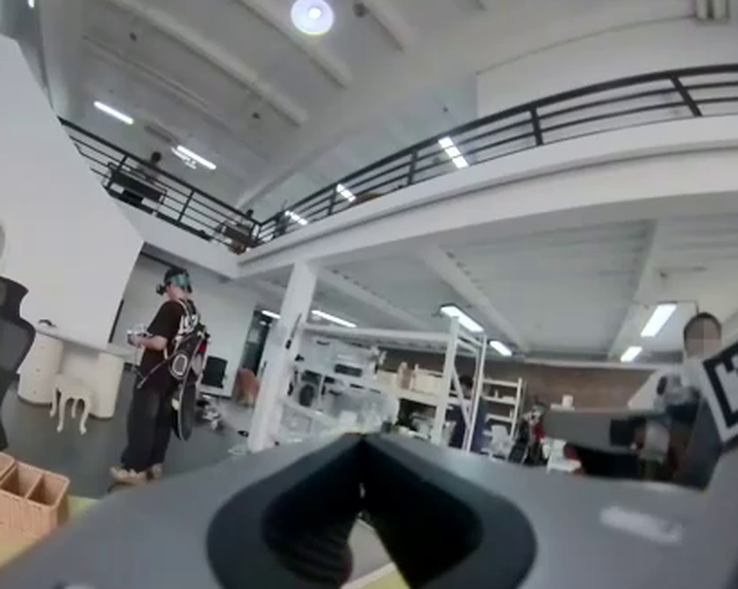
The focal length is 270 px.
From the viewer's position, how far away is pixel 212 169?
703.2cm

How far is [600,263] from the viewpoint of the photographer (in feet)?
7.660

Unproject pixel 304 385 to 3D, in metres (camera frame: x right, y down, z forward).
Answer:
(-0.665, 0.941, 2.655)

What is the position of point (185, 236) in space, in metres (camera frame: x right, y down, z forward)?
(-3.317, -1.089, 4.271)

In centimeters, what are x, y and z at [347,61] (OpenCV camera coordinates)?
(-37.2, -462.3, 441.1)

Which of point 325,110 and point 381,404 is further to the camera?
point 325,110

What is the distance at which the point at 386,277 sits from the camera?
13.595ft

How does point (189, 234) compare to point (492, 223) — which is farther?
point (189, 234)

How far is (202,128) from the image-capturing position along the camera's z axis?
18.985ft

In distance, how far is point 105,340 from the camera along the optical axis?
91.13 inches

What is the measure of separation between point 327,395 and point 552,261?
2679 millimetres

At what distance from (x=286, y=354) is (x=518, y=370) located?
6.284 metres

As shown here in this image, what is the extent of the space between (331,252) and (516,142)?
2.199 metres

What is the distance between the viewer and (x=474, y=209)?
1.910 metres

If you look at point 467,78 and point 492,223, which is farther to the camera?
point 467,78

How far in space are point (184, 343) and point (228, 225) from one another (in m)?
4.294

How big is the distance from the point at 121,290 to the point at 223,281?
3.339 metres

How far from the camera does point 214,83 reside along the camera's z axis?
15.038 ft

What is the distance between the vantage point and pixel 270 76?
4.672m

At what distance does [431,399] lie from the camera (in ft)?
5.572

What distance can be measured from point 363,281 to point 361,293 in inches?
12.30

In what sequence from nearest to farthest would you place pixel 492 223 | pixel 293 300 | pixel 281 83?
pixel 492 223
pixel 293 300
pixel 281 83

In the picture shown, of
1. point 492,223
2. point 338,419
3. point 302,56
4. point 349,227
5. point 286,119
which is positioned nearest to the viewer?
point 492,223
